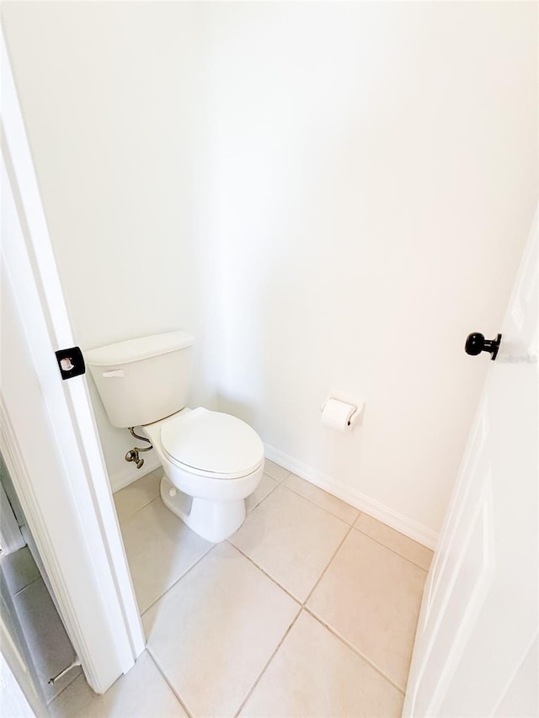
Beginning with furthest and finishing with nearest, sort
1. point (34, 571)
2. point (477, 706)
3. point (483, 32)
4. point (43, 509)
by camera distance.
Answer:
point (34, 571)
point (483, 32)
point (43, 509)
point (477, 706)

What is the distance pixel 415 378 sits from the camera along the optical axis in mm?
1159

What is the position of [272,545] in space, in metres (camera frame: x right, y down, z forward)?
(0.01, 0.77, 1.29)

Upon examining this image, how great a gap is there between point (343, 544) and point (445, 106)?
157 cm

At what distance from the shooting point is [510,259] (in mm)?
907

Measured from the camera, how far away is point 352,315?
1.25 m

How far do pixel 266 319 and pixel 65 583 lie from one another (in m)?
1.16

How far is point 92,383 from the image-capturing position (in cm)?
130

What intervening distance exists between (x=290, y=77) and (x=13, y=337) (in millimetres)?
1269

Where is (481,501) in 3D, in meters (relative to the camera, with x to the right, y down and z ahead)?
(0.36, 0.24, 0.53)

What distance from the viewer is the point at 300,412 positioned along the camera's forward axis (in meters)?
1.56

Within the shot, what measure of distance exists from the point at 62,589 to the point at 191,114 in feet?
5.52

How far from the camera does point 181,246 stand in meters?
1.43

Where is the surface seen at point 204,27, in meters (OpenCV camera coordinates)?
(-0.27, -1.35, 1.26)

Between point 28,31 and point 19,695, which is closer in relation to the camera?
point 19,695

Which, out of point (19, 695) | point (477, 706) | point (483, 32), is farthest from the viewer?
point (483, 32)

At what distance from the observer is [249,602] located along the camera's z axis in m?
1.09

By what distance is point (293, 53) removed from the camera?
110cm

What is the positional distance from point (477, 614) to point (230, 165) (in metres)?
1.64

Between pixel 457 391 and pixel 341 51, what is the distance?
1.20 m

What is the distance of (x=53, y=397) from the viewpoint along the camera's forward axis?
57cm

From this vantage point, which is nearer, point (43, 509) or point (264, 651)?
point (43, 509)

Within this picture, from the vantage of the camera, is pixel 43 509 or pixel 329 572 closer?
pixel 43 509
